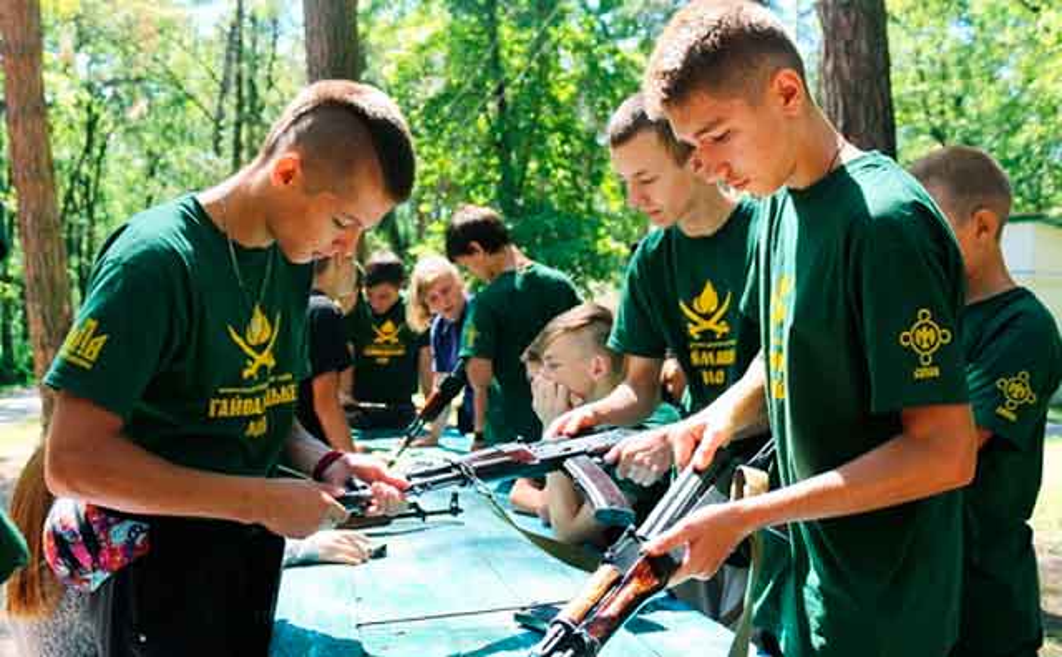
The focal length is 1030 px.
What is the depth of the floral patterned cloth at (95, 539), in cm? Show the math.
Endpoints: (42, 545), (148, 545)
Physical size ≈ 21.3 cm
Apparent size = 148 - 42 = 106 px
Distance = focal length * physical size / apparent size = 1030 * 21.3 / 106 = 207.0 cm
